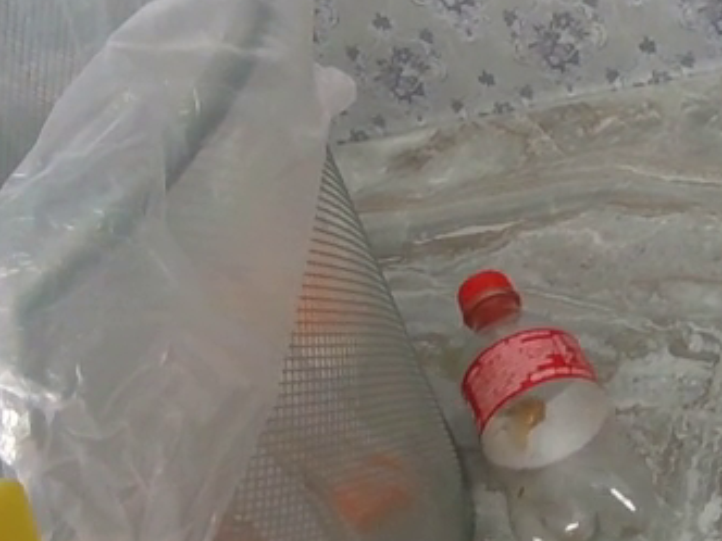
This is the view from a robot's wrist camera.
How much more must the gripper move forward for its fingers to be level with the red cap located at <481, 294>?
29.6 cm
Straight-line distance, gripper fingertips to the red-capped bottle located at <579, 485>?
32.3 cm
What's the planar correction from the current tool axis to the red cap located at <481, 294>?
1.9 cm to the right / 15.7 cm down
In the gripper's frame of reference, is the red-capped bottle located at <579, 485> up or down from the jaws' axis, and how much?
21.9 cm down
